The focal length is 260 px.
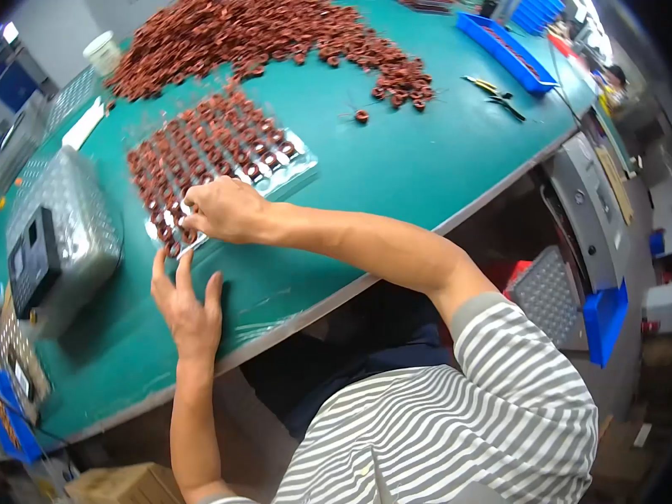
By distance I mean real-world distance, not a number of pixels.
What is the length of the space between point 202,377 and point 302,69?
597mm

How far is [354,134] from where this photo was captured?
0.428 meters

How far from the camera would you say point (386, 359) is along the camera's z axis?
0.482m

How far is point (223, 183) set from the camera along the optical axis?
268 mm

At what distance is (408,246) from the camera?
0.907ft

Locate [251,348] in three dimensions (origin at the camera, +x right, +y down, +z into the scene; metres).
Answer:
(-0.118, 0.135, 0.331)

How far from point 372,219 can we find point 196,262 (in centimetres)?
24.7

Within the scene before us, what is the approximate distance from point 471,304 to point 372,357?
30.4 centimetres

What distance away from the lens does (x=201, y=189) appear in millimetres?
264

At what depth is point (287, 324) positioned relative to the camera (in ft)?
1.119

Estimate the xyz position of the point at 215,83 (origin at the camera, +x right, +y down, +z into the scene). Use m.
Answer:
(-0.234, -0.347, 0.398)

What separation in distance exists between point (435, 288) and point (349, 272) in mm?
135

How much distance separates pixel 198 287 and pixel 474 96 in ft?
2.368

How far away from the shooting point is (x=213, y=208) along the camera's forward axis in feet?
0.847

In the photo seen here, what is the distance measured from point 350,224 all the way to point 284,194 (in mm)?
143

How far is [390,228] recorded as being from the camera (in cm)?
28.2

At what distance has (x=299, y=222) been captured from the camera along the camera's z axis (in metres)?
0.274

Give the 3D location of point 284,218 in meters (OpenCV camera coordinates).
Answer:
(-0.056, -0.037, 0.277)
